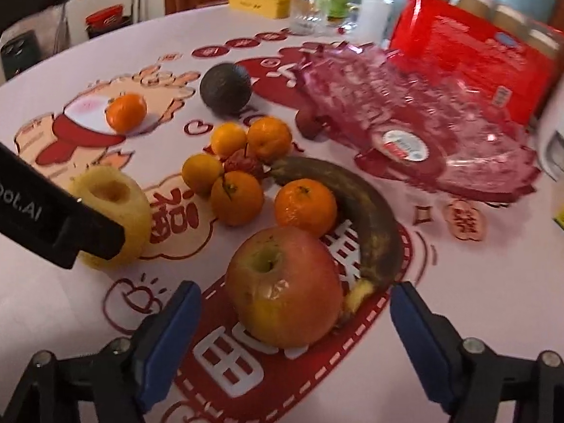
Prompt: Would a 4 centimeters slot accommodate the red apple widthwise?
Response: nope

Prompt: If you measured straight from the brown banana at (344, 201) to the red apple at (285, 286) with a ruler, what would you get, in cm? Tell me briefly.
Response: Roughly 10.2 centimeters.

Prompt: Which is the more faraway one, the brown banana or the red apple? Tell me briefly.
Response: It's the brown banana.

